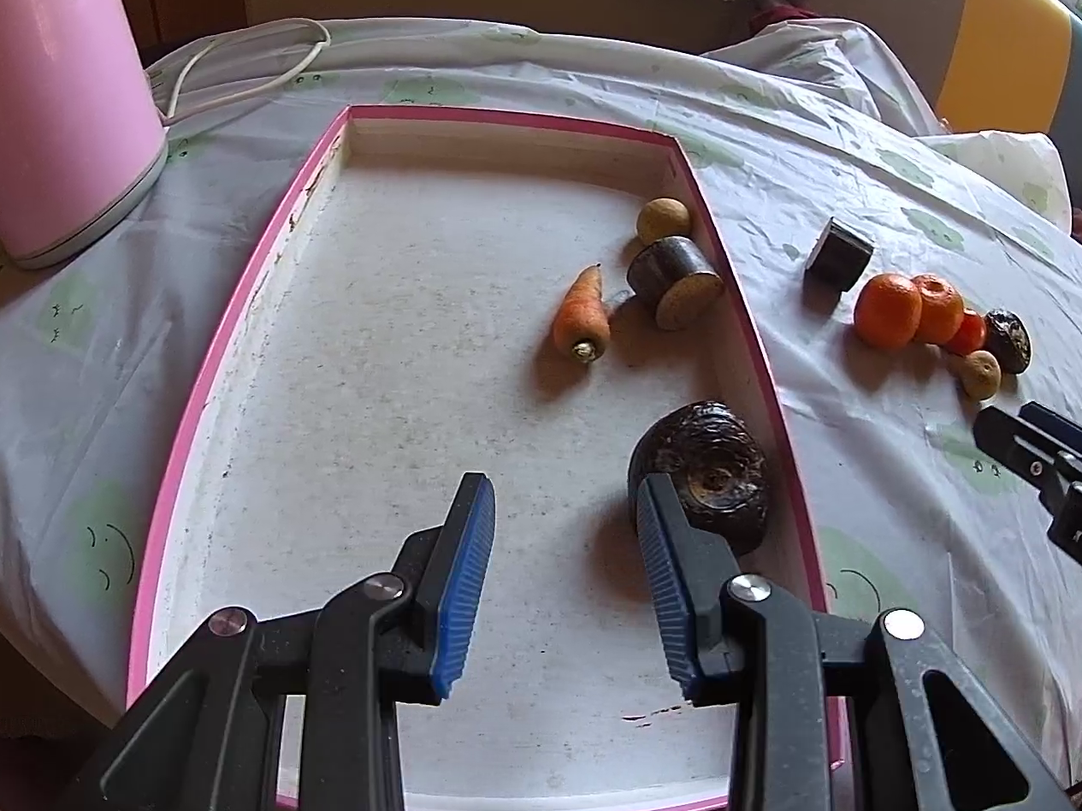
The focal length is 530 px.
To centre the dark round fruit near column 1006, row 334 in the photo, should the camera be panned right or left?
right
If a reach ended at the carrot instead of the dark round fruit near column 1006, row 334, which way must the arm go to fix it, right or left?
right
